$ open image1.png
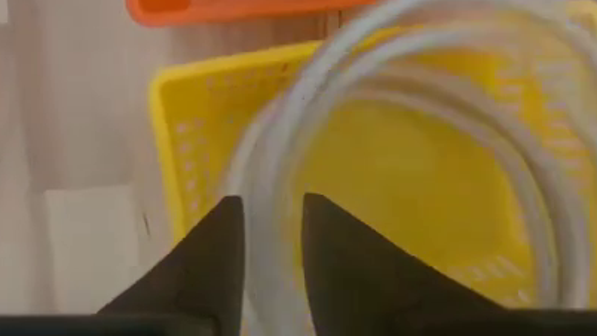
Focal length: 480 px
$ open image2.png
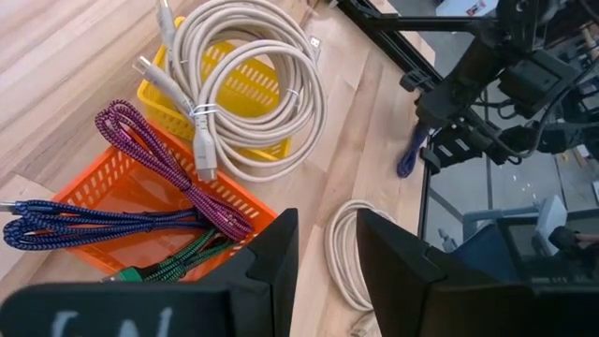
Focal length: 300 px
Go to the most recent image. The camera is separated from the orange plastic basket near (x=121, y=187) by 0.28 m.
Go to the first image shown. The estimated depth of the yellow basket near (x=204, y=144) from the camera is 0.20 m.
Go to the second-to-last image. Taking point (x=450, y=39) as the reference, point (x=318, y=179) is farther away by 0.07 m.
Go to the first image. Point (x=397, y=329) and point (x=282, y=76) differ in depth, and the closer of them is point (x=397, y=329).
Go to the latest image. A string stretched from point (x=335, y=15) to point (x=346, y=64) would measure 0.11 m.
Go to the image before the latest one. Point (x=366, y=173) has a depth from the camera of 0.22 m.
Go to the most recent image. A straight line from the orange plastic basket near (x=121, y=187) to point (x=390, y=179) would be 0.39 m long.
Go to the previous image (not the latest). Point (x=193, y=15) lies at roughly 0.15 m from the camera.
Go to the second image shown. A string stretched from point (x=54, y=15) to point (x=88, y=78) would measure 0.07 m.
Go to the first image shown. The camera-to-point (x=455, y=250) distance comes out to 0.23 m.
